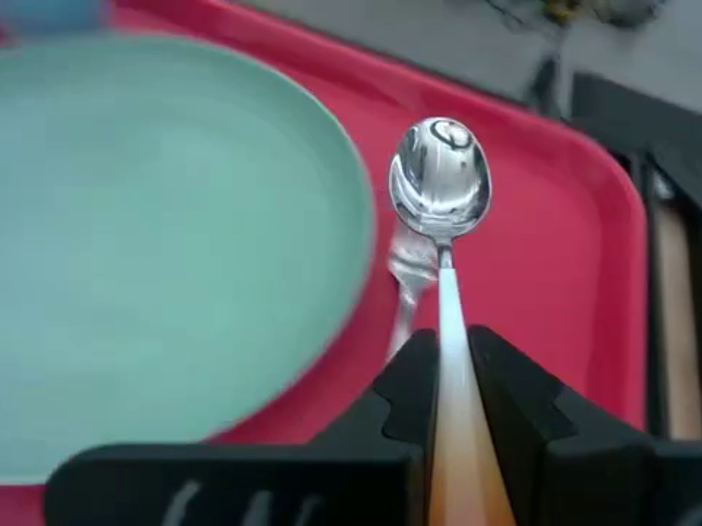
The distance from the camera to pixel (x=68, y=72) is 0.29 metres.
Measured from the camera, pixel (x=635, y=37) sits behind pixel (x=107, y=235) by 1.93 metres.
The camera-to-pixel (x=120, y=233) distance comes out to 0.27 metres.
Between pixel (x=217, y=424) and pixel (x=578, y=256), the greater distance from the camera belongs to pixel (x=578, y=256).
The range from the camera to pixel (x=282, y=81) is 0.30 metres.
